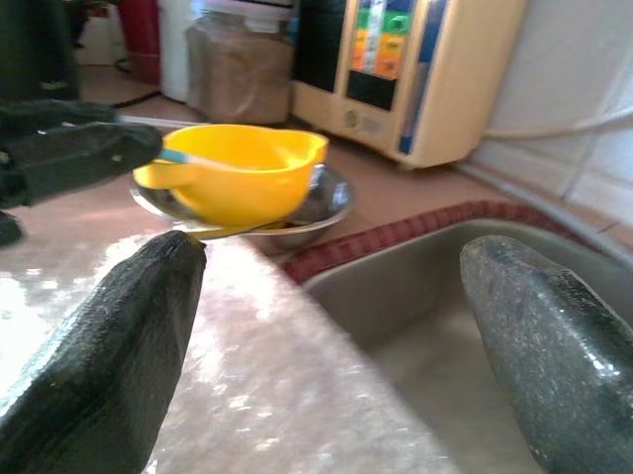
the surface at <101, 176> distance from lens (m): 0.18
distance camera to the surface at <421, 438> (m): 0.13
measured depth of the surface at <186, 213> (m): 0.26
